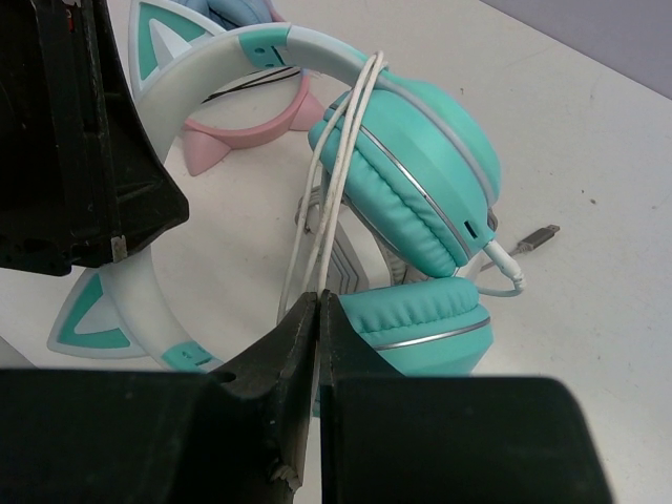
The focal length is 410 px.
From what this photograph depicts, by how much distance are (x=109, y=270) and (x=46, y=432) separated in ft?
0.565

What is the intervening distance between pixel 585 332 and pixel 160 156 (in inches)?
16.38

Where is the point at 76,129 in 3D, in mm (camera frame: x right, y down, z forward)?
(-82, -40, 128)

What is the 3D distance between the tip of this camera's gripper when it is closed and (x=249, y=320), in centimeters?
25.7

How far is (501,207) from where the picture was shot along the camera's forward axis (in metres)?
0.458

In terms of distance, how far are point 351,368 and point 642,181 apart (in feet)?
1.824

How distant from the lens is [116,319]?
0.612 ft

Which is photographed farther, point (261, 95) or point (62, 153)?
point (261, 95)

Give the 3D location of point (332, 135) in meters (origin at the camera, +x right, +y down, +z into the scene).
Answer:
(-0.002, -0.048, 0.162)

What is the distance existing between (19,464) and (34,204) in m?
0.131

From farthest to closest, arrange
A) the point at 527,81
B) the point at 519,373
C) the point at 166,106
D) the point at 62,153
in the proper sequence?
1. the point at 527,81
2. the point at 519,373
3. the point at 166,106
4. the point at 62,153

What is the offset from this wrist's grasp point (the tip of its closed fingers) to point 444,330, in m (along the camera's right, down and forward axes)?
(0.050, 0.013, 0.017)

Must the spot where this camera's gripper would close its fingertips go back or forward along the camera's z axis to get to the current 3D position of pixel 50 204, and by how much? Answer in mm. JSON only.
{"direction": "back", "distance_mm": 18}

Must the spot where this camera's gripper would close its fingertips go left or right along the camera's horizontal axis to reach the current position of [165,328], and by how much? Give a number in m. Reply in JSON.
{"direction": "left", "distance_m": 0.072}

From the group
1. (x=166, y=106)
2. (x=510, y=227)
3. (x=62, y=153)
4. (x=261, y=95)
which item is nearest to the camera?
(x=62, y=153)

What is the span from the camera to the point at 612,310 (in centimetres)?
42.2

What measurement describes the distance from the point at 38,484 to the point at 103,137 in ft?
0.462

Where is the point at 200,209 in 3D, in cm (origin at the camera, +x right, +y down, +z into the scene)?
(-14.3, -5.1, 43.1)

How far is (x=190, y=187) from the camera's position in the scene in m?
0.440

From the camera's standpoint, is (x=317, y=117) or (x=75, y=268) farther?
(x=317, y=117)

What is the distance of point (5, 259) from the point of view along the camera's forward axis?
14.6 centimetres

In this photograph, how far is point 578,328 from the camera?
1.350 ft

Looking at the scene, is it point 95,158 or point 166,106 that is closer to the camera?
point 95,158

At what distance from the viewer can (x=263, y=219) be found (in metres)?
0.432

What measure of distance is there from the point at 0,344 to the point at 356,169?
0.396m

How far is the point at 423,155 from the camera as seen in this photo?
16.1cm

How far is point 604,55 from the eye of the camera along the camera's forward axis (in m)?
0.548
